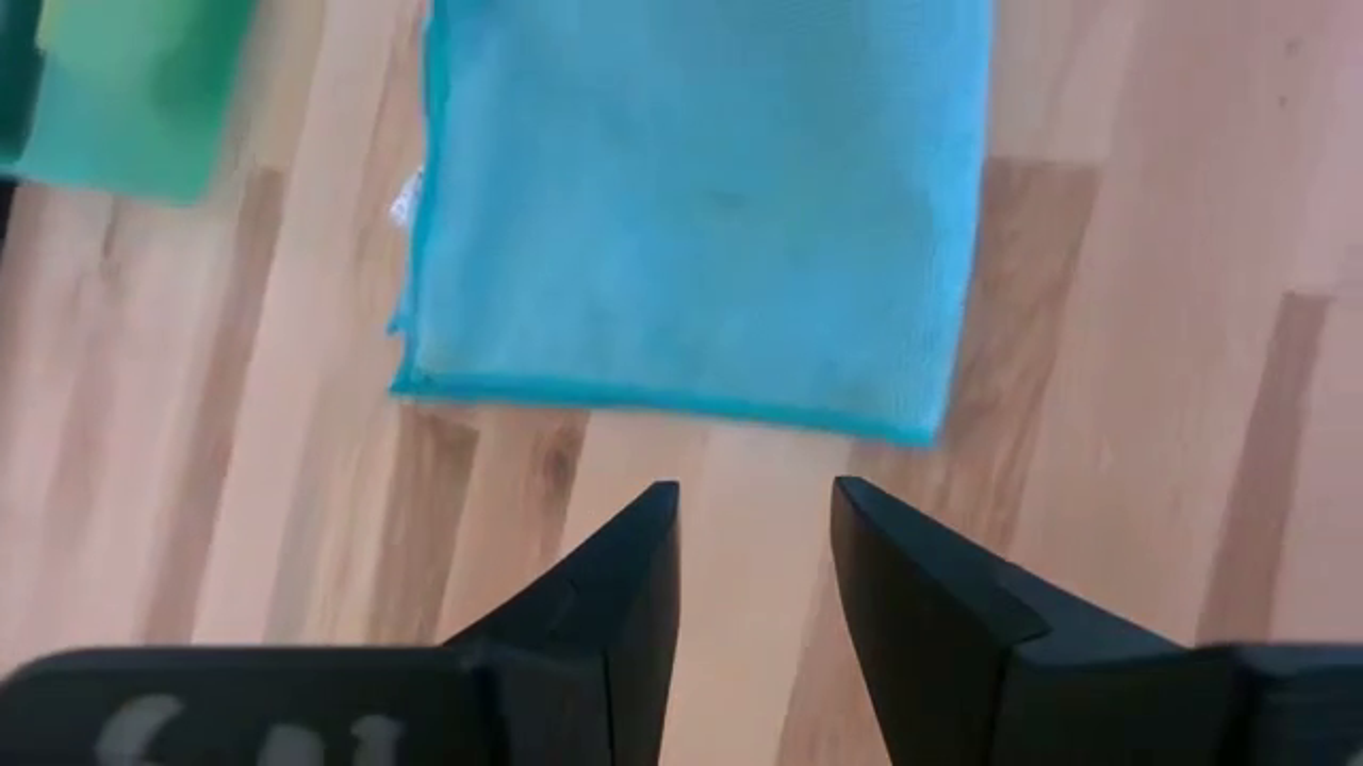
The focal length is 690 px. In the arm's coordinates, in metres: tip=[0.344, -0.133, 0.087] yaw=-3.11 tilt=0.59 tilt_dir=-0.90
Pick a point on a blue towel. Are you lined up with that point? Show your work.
Blue towel: pixel (693, 237)
Spot straight below the gripper: (848, 491)
Gap right in the image ≈ -0.042 m
Gap up in the image ≈ 0.076 m
Image right, in the arm's axes = (cos(yaw), sin(yaw)) = (cos(-3.11), sin(-3.11)) = (-1.000, -0.032)
Image up, in the arm's axes = (-sin(yaw), cos(yaw)) = (0.032, -1.000)
Move = gap right × image right + gap up × image up = -0.042 × (-1.000, -0.032) + 0.076 × (0.032, -1.000) = (0.044, -0.075) m
Target = tip + move = (0.344, -0.133) + (0.044, -0.075) = (0.388, -0.208) m
Length of the move = √(0.044² + (-0.075)²) = 0.087 m
Lined up (within 0.02 m)? 0.087 ≥ 0.02, so no
